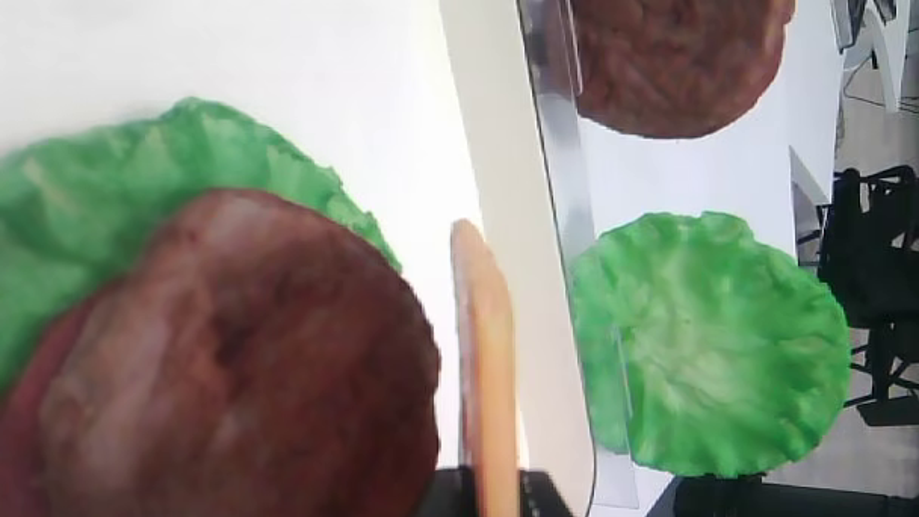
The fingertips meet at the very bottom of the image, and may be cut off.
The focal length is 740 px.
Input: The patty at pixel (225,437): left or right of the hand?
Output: Left
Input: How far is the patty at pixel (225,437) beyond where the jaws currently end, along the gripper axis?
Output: 8 millimeters
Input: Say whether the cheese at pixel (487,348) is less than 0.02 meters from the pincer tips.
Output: Nope
